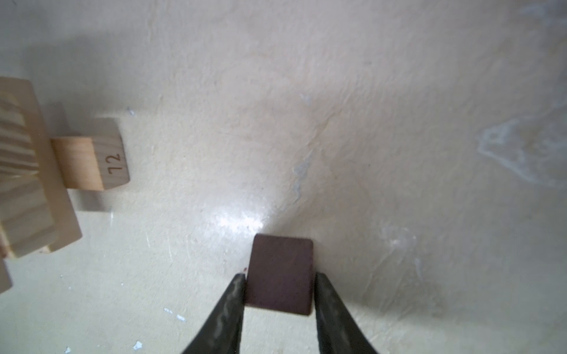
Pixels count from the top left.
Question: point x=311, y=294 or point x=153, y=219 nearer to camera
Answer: Point x=311, y=294.

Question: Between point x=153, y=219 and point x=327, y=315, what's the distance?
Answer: Approximately 10.1 centimetres.

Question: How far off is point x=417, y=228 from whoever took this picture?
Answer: Approximately 8.4 centimetres.

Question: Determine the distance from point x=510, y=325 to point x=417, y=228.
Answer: Approximately 5.6 centimetres.

